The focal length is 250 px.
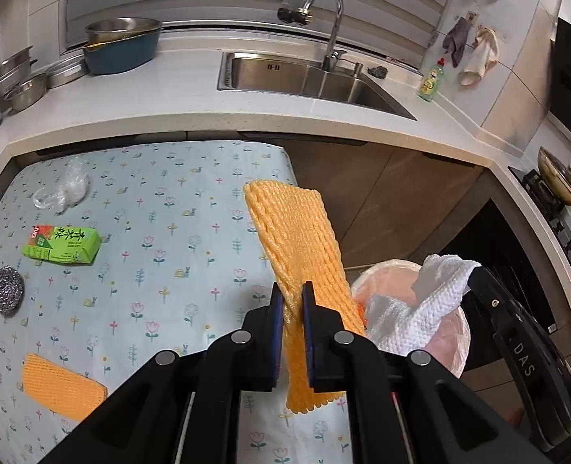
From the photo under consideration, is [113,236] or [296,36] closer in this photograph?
[113,236]

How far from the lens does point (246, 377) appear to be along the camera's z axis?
6.7 centimetres

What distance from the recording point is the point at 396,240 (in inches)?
40.51

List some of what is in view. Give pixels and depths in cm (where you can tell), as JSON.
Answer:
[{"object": "crumpled clear plastic wrap", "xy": [63, 190]}, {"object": "tabletop", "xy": [162, 188], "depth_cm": 36.5}, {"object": "steel scrubber", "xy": [7, 288]}, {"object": "green drink carton", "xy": [63, 245]}, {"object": "orange foam net", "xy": [298, 237]}]

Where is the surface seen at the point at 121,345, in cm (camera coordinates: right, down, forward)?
(-18.7, 13.0, 21.7)

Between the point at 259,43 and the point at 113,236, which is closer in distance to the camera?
the point at 113,236

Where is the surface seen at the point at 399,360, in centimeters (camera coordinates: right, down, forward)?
(3.9, 4.5, 7.1)

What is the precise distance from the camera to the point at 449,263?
6.70 inches

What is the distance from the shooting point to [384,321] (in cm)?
15.2

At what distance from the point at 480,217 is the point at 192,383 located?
42.62 inches

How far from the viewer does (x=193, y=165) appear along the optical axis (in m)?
0.411

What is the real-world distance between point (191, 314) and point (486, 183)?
1.046 m

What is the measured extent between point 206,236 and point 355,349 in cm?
28.8

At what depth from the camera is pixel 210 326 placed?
0.258 meters

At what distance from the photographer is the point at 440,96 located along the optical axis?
2.811 feet

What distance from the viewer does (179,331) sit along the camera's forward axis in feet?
0.805

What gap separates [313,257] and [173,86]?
562 mm

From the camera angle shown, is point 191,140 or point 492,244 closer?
point 191,140
